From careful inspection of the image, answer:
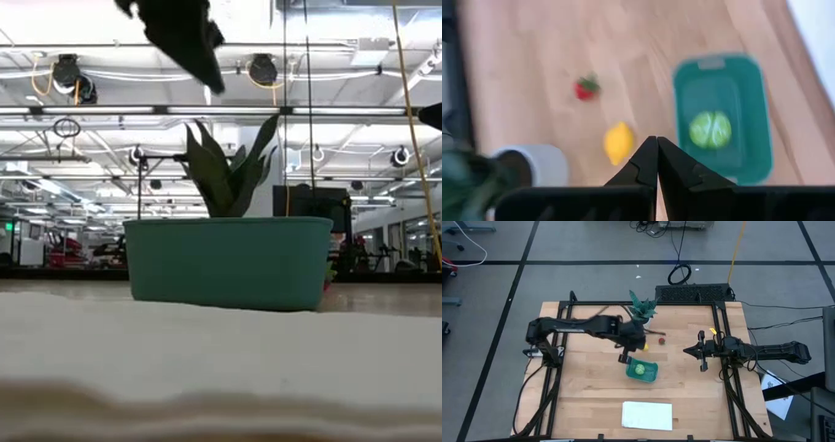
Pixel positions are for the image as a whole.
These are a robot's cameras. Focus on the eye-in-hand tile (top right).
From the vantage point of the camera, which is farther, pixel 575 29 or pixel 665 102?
pixel 575 29

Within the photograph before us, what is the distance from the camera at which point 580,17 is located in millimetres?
368

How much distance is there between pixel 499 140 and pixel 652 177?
404 mm

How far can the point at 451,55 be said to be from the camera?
39.4 centimetres

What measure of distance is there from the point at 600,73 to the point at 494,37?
0.253m

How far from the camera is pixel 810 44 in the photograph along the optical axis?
0.903 ft

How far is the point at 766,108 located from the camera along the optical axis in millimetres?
234

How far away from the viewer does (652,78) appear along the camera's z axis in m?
0.323

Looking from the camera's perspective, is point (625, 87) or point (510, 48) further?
point (510, 48)

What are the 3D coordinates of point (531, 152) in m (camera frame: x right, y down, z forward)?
(-0.150, 0.055, 0.274)

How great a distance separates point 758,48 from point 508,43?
1.487 ft

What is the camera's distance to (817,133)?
0.864 ft

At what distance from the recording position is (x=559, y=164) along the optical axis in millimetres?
296

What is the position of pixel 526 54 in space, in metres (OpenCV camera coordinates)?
(-0.218, -0.113, 0.381)

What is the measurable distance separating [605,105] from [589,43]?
4.68 inches

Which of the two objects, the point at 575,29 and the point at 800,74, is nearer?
the point at 800,74

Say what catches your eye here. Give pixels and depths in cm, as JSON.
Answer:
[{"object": "tupperware", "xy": [746, 92], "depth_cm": 27.9}]

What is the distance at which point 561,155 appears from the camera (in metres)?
0.328
